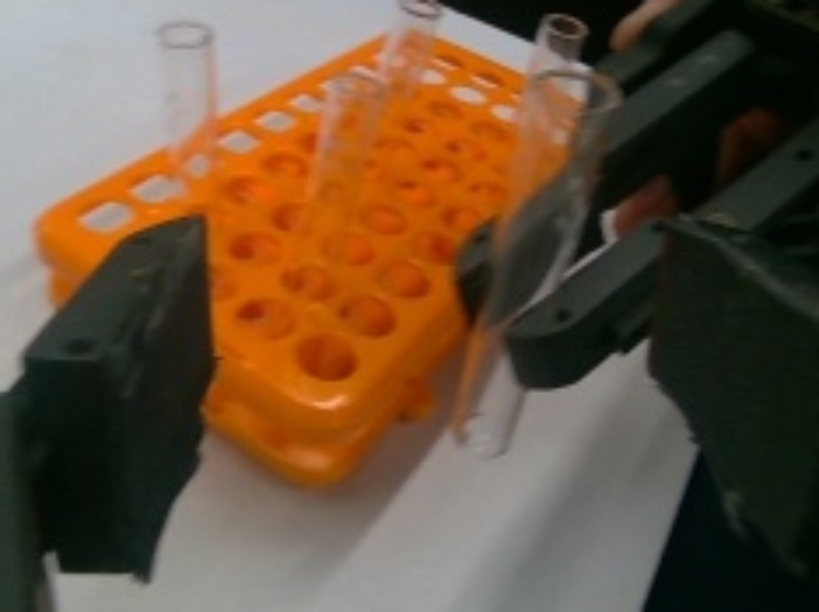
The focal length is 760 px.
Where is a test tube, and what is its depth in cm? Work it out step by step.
Position in the image: (540, 253)
Endpoints: (492, 250), (566, 271)
Apparent size = √((566 - 492)² + (271 - 250)²) = 77 px
Physical size ≈ 1.5 cm
Depth = focal length · physical size / apparent size = 760 · 1.5 / 77 = 14.8 cm
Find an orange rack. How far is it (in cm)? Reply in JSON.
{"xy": [334, 340], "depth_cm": 22.7}
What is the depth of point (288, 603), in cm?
21.5
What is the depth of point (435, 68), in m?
0.375
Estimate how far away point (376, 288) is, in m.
0.245
